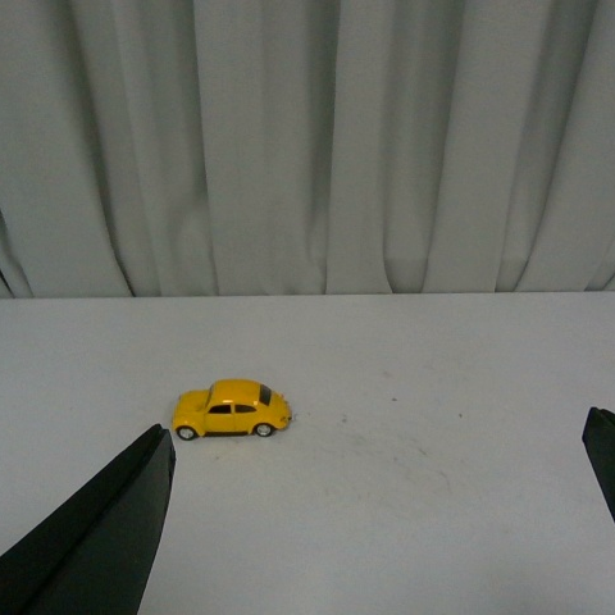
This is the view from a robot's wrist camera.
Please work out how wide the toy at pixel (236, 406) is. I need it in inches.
1.9 in, roughly.
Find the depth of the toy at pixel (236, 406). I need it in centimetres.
I'd estimate 43.2 cm.
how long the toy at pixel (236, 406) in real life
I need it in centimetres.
It comes to about 9.8 cm.
